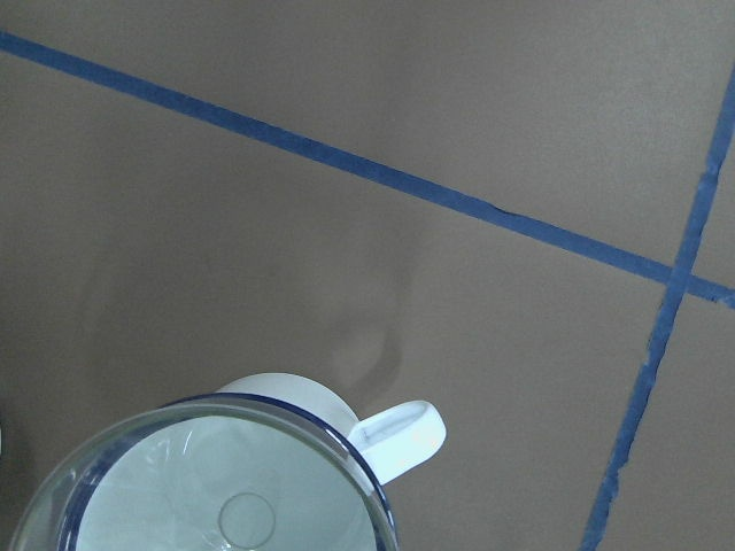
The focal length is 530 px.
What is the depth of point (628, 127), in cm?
27.2
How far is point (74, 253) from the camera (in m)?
0.269
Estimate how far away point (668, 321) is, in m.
0.269
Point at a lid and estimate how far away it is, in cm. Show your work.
Pixel: (110, 502)
Endpoints: (54, 472), (371, 472)
Apparent span = 371 − 54 = 317 px
Real span ≈ 10.1 cm
Depth = focal length × real span ÷ apparent span = 530 × 10.1 ÷ 317 = 16.9 cm
